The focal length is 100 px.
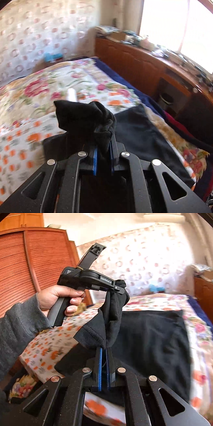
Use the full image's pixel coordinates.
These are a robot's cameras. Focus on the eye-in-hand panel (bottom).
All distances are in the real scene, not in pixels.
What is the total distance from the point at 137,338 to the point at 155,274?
199.0 cm

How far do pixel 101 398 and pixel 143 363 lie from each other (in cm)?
10.2

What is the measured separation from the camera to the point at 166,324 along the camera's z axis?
263 millimetres

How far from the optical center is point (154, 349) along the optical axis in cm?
19.7

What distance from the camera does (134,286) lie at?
2.030 meters

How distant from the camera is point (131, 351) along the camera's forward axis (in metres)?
0.216

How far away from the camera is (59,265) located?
1.088m

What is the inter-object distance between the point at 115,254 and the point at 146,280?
0.837m

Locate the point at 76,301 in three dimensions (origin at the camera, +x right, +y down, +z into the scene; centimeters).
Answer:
(-5.3, -3.3, 17.3)

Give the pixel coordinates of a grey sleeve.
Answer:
(5, 336)

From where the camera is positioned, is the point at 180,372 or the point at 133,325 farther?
the point at 133,325

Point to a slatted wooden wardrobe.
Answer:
(5,278)

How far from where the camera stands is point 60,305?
0.162 meters

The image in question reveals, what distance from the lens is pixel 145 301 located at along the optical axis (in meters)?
1.158

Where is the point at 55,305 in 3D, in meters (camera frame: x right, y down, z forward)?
(-0.085, -0.025, 0.157)

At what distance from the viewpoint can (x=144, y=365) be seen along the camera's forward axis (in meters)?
0.172

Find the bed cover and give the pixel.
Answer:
(51, 344)

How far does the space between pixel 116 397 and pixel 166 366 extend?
0.337ft

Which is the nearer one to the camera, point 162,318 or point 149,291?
point 162,318
